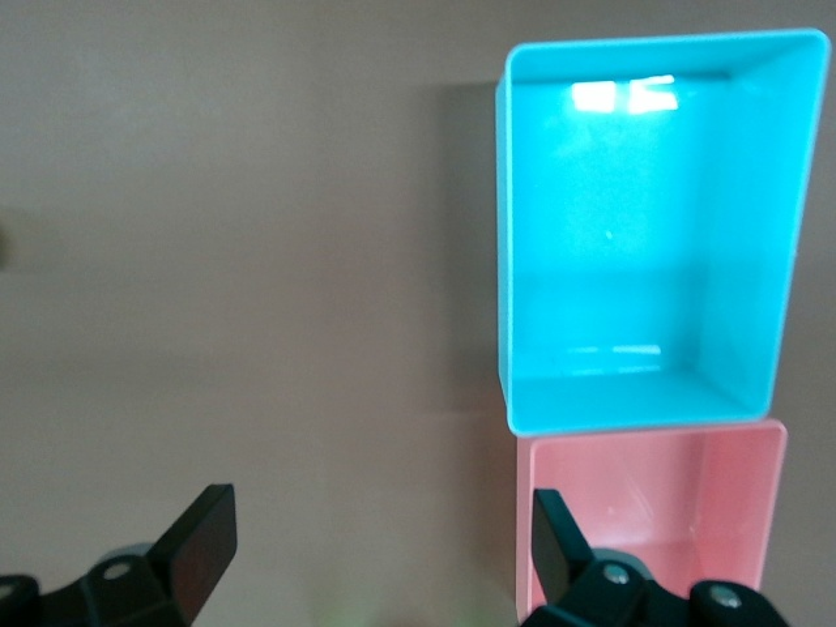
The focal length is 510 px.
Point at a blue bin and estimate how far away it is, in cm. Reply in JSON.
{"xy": [655, 156], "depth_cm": 48.6}
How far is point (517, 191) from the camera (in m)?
0.491
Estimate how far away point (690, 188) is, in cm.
49.5
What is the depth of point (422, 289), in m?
0.516
